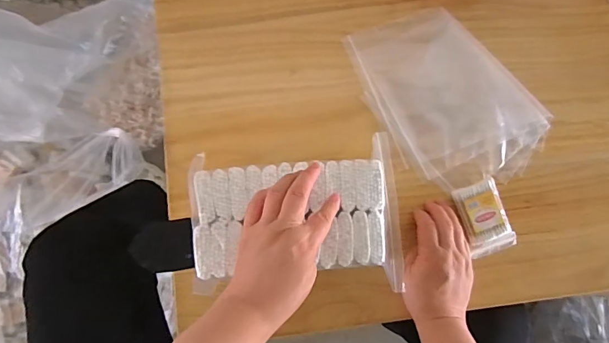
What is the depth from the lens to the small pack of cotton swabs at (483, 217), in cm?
53.8
